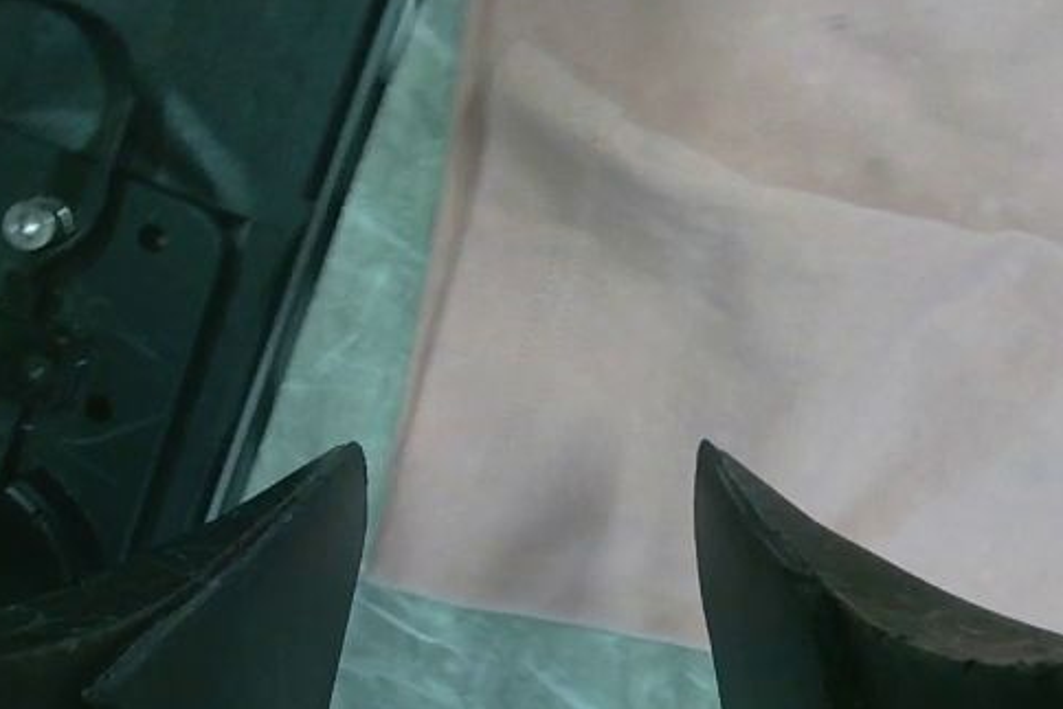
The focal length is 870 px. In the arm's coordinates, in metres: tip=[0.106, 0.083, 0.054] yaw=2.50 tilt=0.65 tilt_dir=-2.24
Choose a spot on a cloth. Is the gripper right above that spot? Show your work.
Cloth: pixel (848, 150)
Spot straight below the gripper: (531, 392)
Gap right in the image ≈ 0.069 m
Gap up in the image ≈ 0.054 m
Image right, in the arm's axes = (cos(yaw), sin(yaw)) = (cos(2.50), sin(2.50)) = (-0.801, 0.598)
Image up, in the arm's axes = (-sin(yaw), cos(yaw)) = (-0.598, -0.801)
Move = gap right · image right + gap up · image up = 0.069 · (-0.801, 0.598) + 0.054 · (-0.598, -0.801) = (-0.088, -0.002) m
Target = tip + move = (0.106, 0.083) + (-0.088, -0.002) = (0.018, 0.081) m
Distance to move = √((-0.088)² + (-0.002)²) = 0.088 m
Lined up (within 0.02 m)? 0.088 ≥ 0.02, so no
